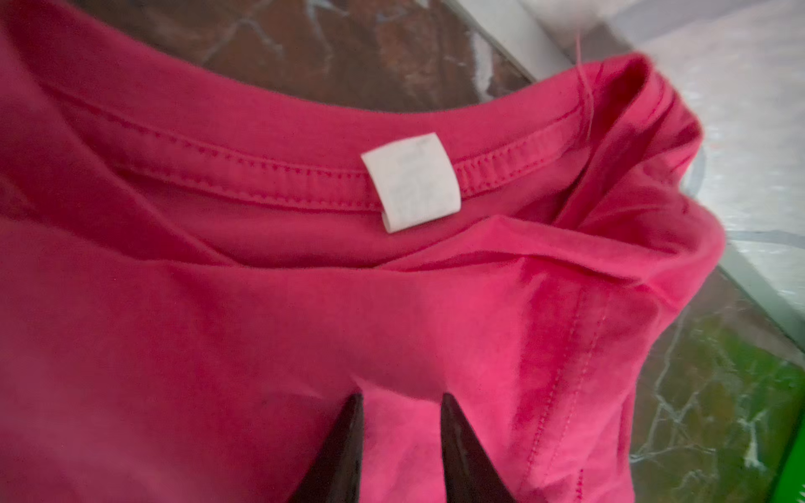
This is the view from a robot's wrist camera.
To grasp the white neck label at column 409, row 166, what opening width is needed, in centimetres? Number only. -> 2.7
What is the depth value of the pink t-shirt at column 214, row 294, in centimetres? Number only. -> 7.5
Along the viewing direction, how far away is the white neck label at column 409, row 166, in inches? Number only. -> 3.6
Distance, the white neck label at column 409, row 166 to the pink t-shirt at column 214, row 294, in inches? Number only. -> 2.6
